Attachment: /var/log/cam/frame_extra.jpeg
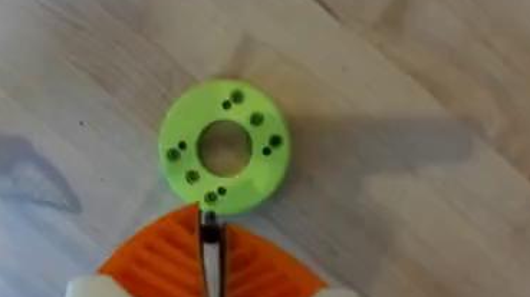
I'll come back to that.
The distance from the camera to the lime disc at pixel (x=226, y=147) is 364 mm.
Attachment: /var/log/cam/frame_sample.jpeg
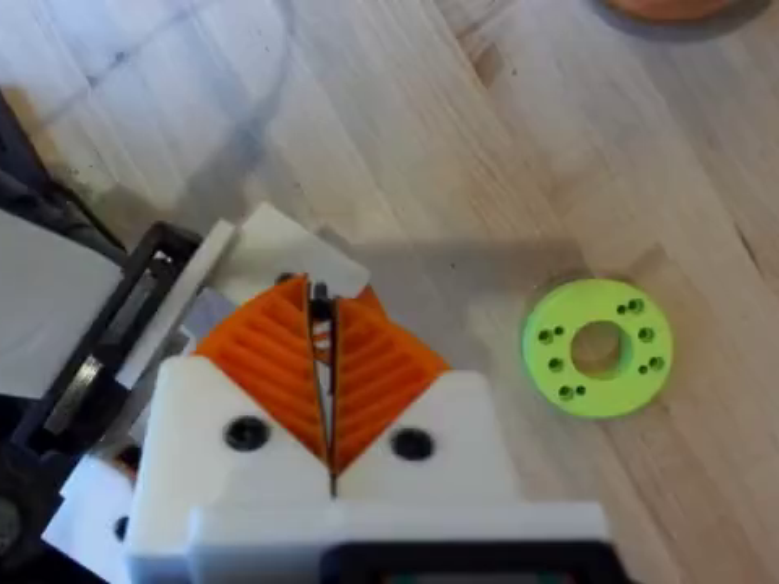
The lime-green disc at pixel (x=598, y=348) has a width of 90 mm.
